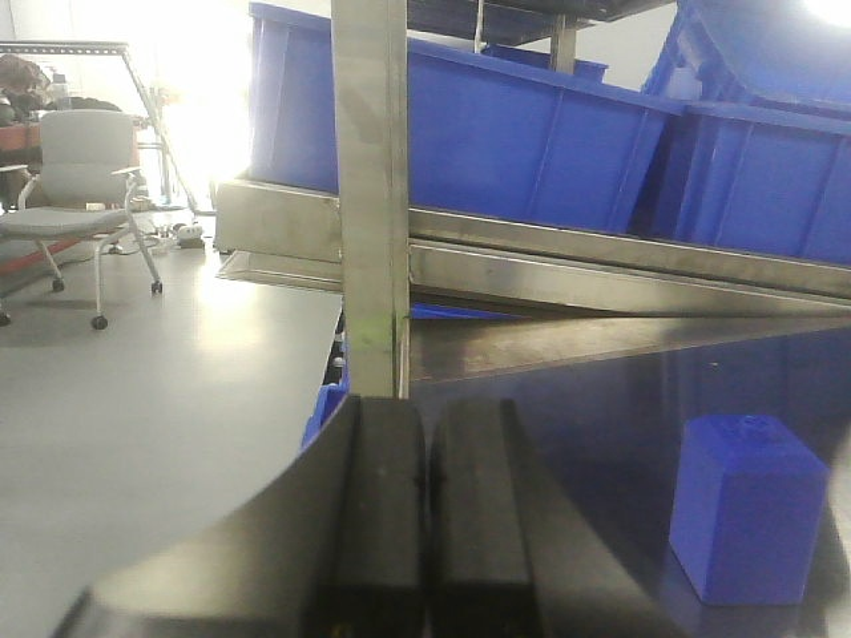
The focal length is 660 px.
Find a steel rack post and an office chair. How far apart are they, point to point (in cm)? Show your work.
Steel rack post: at (370, 201), depth ≈ 59.7 cm
Office chair: at (72, 173), depth ≈ 307.1 cm
Offset in the image plane ≈ 159.3 cm
Depth offset = 307.1 − 59.7 = 247.4 cm
Total distance = √(offset in the image plane² + depth offset²) = √(159.3² + 247.4²) = 294.3 cm
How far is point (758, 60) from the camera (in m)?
0.962
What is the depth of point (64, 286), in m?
3.045
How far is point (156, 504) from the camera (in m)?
1.497
